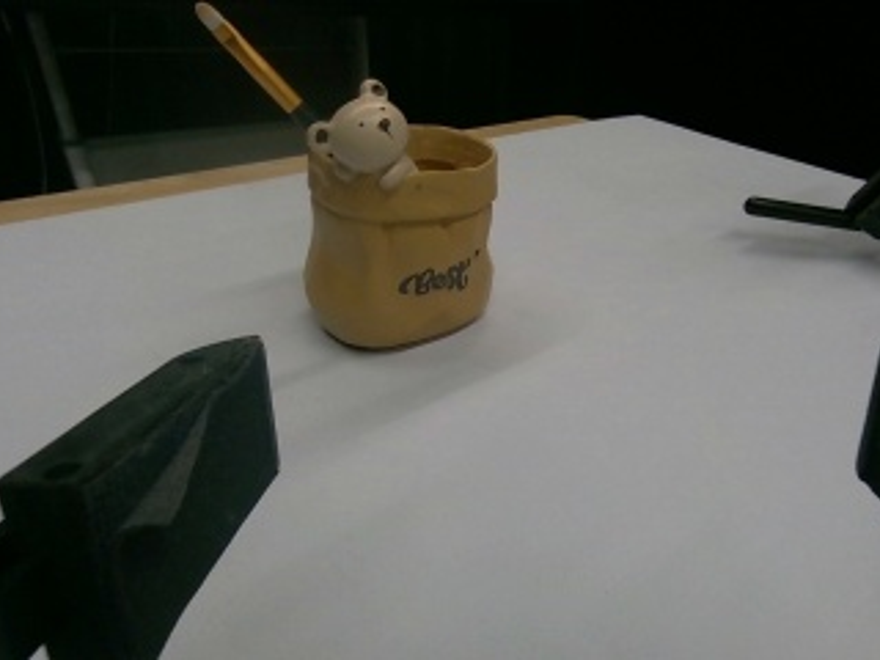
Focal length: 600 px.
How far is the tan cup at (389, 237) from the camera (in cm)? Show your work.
True span: about 7.3 cm
Endpoints: (312, 235), (488, 240)
Span in the image = sqrt((488 - 312)^2 + (240 - 235)^2) = 176 px
Depth = focal length * true span / span in the image = 600 * 7.3 / 176 = 24.9 cm
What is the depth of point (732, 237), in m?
0.399
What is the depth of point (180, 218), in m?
0.355
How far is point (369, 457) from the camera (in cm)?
20.5
